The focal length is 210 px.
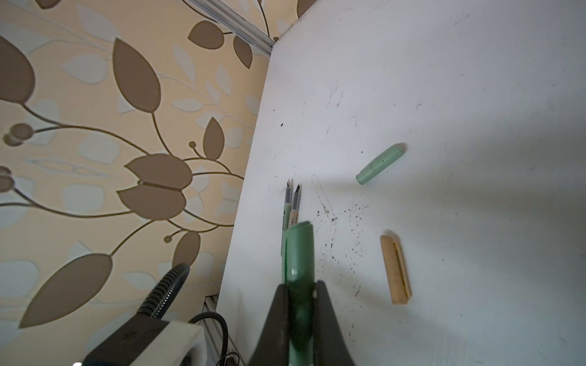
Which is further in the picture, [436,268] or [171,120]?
[171,120]

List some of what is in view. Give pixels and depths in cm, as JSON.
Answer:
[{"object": "green plastic cap", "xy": [299, 253], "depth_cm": 8.8}]

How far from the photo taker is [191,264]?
1.782 ft

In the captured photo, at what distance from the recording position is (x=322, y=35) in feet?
1.347

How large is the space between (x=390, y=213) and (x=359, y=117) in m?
0.130

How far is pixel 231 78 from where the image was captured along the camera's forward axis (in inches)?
23.71

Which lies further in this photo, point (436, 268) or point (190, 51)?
point (190, 51)

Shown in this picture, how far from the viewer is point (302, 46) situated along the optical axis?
0.467 m

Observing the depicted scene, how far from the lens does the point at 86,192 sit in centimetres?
41.8

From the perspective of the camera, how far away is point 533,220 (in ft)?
0.456

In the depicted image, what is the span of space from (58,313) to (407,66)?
2.349ft

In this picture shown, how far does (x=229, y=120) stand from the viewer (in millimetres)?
599

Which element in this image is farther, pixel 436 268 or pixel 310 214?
pixel 310 214

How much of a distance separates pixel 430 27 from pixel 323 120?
0.554ft

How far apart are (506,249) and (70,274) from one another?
66.6 cm

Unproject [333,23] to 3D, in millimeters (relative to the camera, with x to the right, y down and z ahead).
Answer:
(68, -279, 392)

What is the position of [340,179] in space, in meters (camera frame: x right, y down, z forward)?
(0.059, 0.000, 0.284)

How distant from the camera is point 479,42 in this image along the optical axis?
0.190 m
